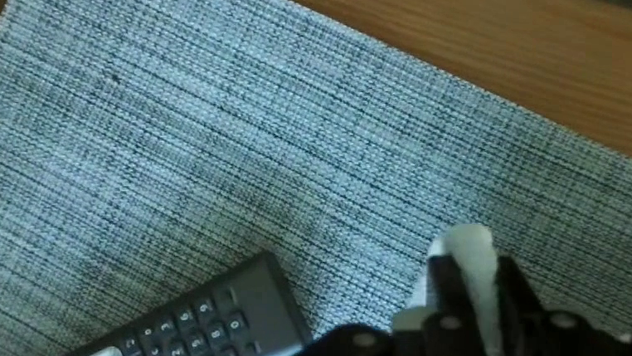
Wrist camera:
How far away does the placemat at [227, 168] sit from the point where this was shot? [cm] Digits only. 32
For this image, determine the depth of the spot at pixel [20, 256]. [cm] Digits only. 33
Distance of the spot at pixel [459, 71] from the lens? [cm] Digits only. 30
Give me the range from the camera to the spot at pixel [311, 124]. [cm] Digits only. 31
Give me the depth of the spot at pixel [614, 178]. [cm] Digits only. 29
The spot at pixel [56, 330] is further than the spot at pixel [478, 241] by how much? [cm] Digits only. 16
